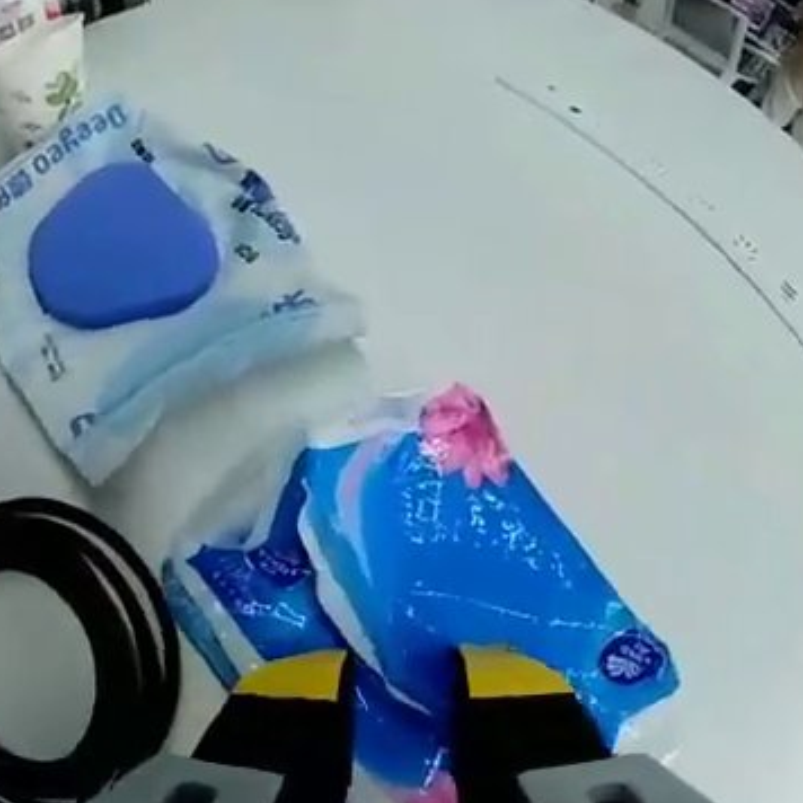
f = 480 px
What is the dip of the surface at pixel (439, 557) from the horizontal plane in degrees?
7
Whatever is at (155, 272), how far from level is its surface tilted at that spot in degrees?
1
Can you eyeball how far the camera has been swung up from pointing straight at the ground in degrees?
29
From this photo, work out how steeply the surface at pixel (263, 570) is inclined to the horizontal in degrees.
8
